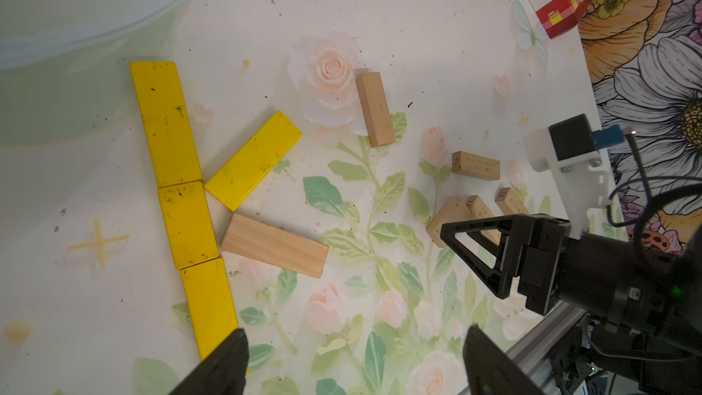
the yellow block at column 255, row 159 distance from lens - 23 cm
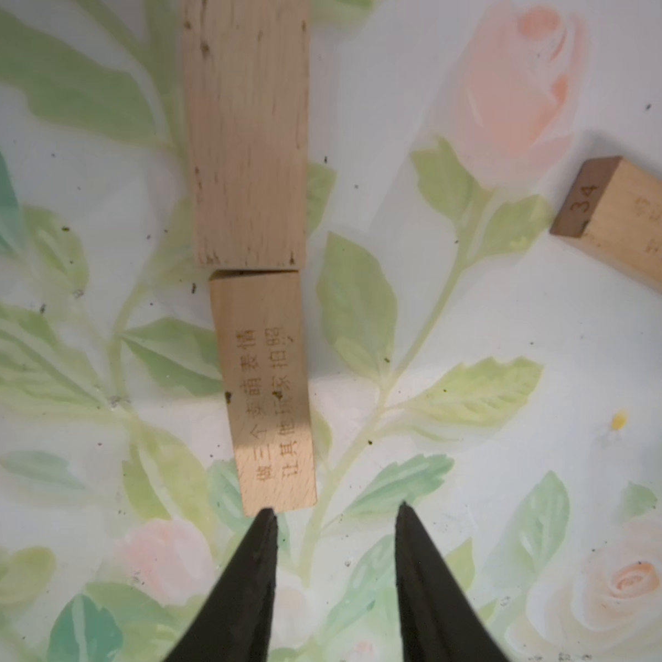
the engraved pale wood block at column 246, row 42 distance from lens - 9 cm
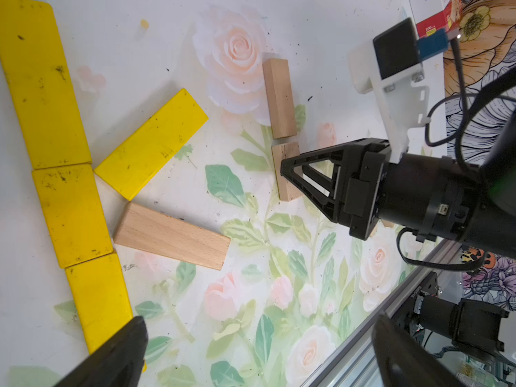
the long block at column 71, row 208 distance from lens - 15 cm
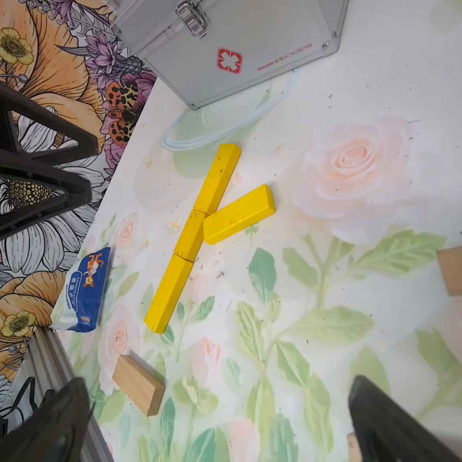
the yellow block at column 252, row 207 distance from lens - 29 cm
